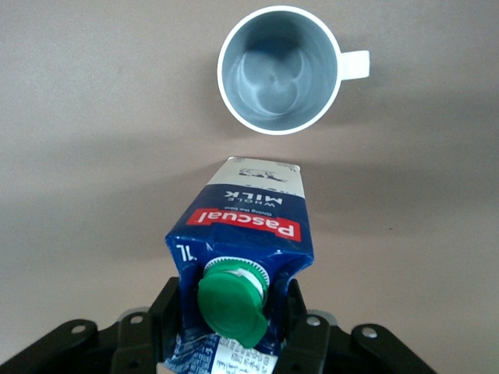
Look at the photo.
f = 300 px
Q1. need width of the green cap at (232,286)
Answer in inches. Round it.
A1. 1 inch

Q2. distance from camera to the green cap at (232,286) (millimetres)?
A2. 127 millimetres

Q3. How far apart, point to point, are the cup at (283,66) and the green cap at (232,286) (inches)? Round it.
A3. 9 inches

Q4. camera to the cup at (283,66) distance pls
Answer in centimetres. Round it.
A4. 29 centimetres

